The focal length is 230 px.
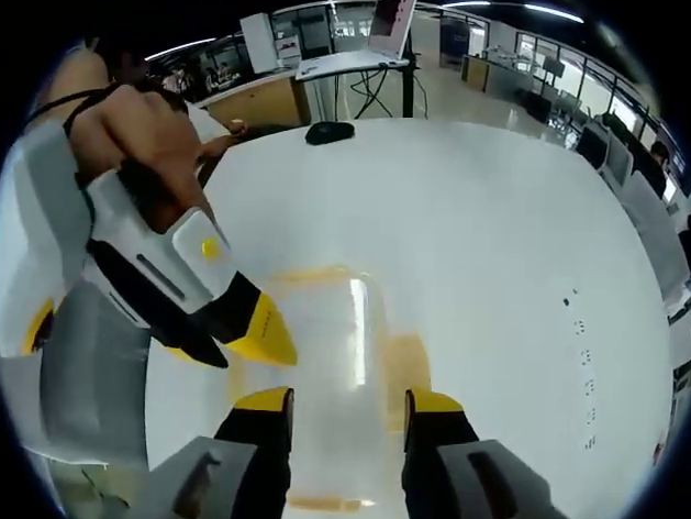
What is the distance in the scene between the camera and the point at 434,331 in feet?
0.694

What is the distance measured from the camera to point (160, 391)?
0.191 m

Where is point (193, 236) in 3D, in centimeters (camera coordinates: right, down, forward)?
(-5.2, -0.9, 6.8)

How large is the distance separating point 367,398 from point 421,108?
103.19 inches

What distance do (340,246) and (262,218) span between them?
136mm

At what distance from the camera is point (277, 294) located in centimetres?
25.5

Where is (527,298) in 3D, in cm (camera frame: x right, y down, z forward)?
(22.1, 4.2, 21.3)

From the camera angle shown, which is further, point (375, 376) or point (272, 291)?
point (272, 291)

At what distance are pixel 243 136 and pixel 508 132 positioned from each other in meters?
0.877

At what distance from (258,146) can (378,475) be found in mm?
617

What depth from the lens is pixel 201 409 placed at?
182 millimetres

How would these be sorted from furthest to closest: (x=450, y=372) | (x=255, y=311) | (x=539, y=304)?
1. (x=539, y=304)
2. (x=450, y=372)
3. (x=255, y=311)

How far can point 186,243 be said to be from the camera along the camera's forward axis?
6.4cm

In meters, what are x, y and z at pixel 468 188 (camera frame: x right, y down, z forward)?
(0.196, -0.117, 0.323)

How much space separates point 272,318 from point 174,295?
1.96 inches

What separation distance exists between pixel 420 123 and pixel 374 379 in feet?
1.764

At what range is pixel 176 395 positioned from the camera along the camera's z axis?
19.0cm

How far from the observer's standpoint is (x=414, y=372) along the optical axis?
192 millimetres

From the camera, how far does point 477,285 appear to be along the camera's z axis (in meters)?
0.233

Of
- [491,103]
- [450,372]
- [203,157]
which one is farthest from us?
[491,103]

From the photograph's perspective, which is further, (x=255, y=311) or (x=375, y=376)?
(x=375, y=376)

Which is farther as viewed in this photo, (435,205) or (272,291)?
(435,205)

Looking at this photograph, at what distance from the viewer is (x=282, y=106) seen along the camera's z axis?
1407mm
